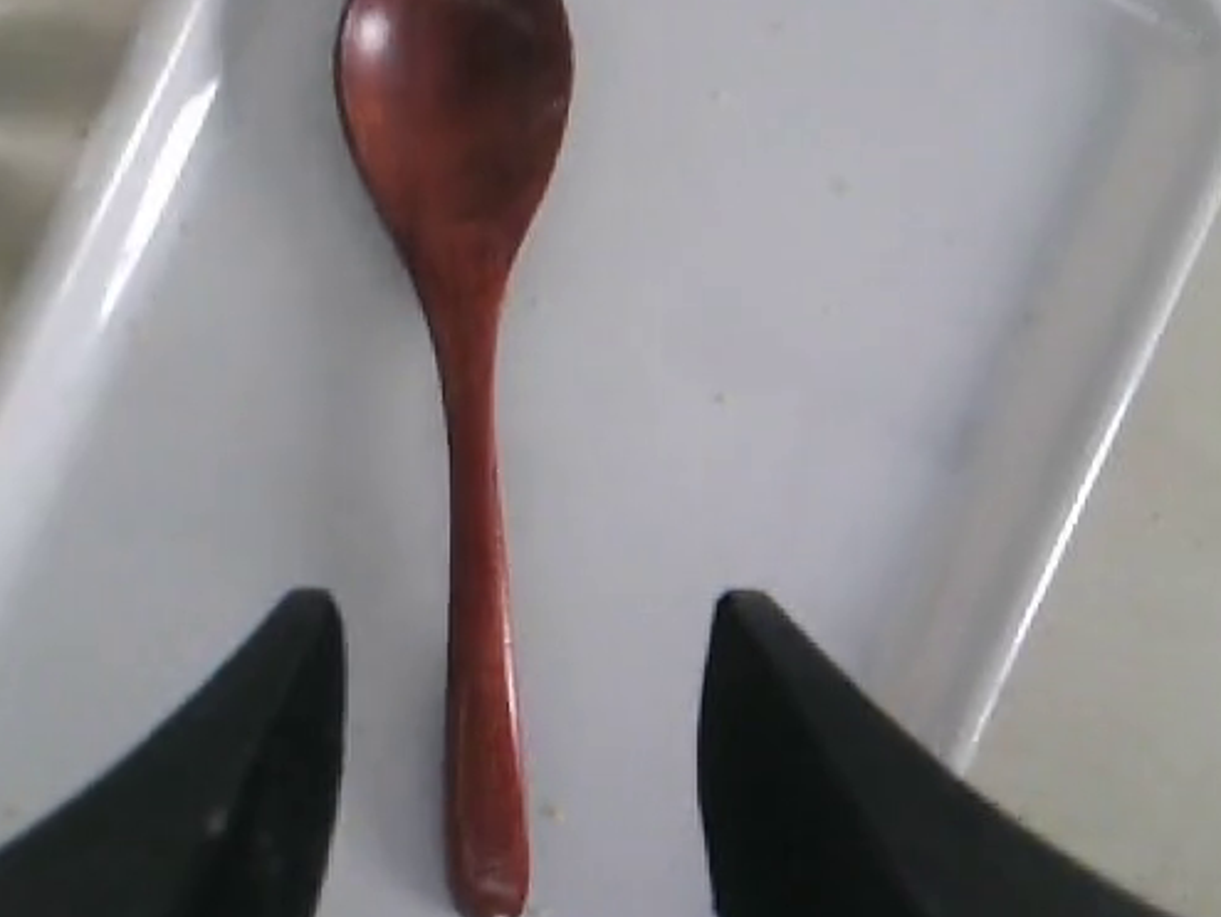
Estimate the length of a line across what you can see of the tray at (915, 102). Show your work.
Real size ≈ 19.9 cm
Edge pixels: (62, 204), (1015, 647)
Apparent size = sqrt((1015 - 62)^2 + (647 - 204)^2) = 1051 px
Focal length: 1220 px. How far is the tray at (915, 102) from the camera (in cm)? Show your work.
Distance = focal length * real size / apparent size = 1220 * 19.9 / 1051 = 23.1 cm
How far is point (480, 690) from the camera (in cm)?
22.9
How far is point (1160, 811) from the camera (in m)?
0.26
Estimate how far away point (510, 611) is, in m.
0.23
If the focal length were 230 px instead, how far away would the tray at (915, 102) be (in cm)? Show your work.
Distance = focal length * real size / apparent size = 230 * 19.9 / 1051 = 4.4 cm
